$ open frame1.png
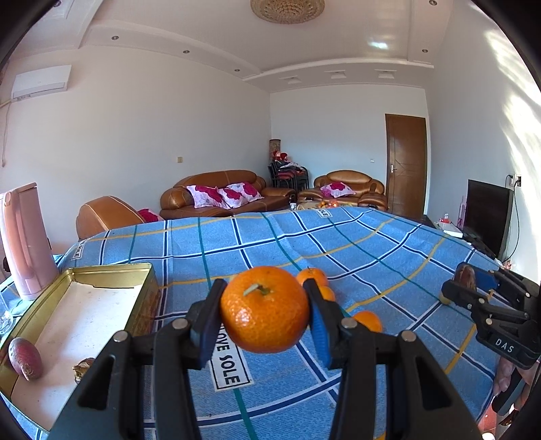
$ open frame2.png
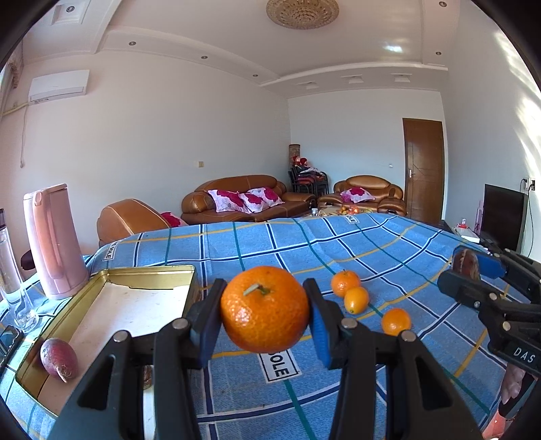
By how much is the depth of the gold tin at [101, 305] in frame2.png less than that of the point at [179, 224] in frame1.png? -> 19 cm.
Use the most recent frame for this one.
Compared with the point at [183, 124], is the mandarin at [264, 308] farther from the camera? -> No.
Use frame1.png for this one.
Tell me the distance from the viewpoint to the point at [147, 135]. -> About 219 cm.
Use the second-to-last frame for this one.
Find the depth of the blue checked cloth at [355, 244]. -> About 43 cm.
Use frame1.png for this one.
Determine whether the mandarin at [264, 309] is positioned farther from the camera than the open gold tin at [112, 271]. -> No.
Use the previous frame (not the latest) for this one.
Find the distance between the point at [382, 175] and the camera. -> About 357 cm.
